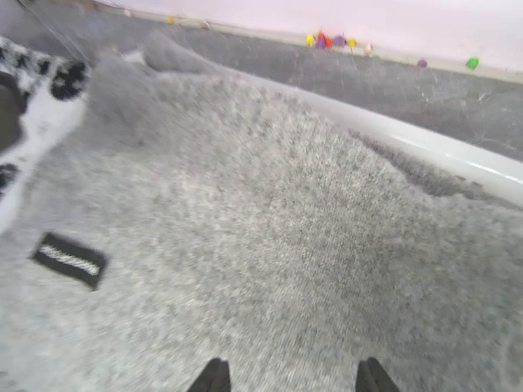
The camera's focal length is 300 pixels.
the depth at the black label?
Answer:
18.0 cm.
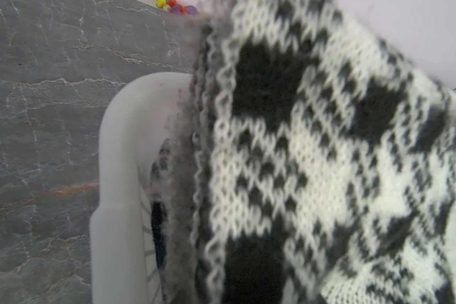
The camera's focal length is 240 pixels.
the depth at the grey fuzzy knit scarf?
Answer:
7.4 cm.
